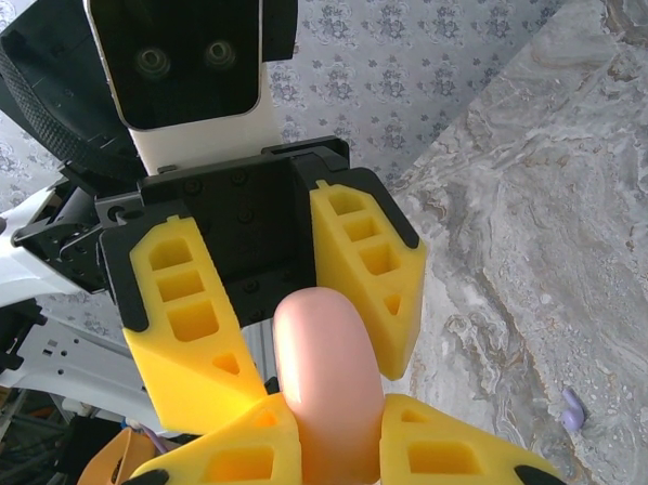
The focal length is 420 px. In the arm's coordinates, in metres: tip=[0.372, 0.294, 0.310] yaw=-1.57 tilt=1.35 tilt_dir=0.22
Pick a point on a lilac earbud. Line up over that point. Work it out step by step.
Lilac earbud: at (573, 417)
Spot straight below the gripper: (339, 420)
Offset right in the picture ≈ -0.021 m (measured in the arm's xy plane; from this camera angle, the point appears right of the landing spot)
Offset up in the picture ≈ 0.106 m
Picture right, in the arm's axes = (cos(yaw), sin(yaw)) = (cos(-1.57), sin(-1.57)) = (0.001, -1.000)
Picture up, in the arm's axes = (-sin(yaw), cos(yaw)) = (1.000, 0.001)
Move = offset right × picture right + offset up × picture up = -0.021 × (0.001, -1.000) + 0.106 × (1.000, 0.001) = (0.106, 0.021) m
New position = tip + move = (0.372, 0.294) + (0.106, 0.021) = (0.478, 0.315) m
Distance to move = √(0.106² + 0.021²) = 0.108 m
Already lined up (within 0.02 m)? 0.108 ≥ 0.02, so no
